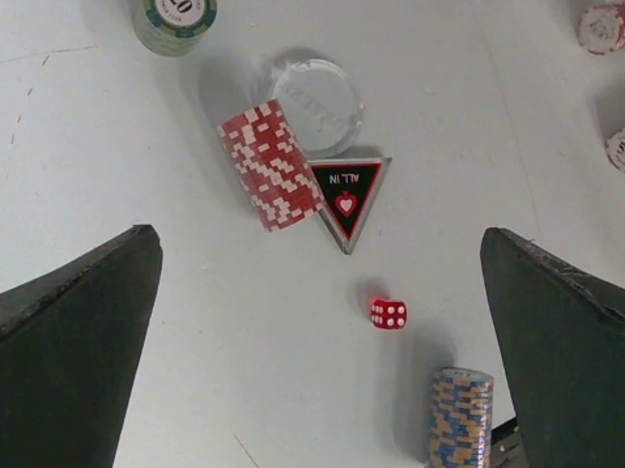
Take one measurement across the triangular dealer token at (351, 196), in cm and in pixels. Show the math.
Physical span ≈ 5.6 cm
Opposite edges: (350, 160), (353, 248)
Apparent span = sqrt((353 - 350)^2 + (248 - 160)^2) = 88 px
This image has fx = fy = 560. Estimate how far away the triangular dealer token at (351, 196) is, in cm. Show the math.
Depth = focal length * physical span / apparent span = 560 * 5.6 / 88 = 35.6 cm
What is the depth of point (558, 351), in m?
0.10
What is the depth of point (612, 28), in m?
0.44
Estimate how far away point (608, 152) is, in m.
0.47
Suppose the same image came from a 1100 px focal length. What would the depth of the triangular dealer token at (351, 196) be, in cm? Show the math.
Depth = focal length * physical span / apparent span = 1100 * 5.6 / 88 = 70.0 cm
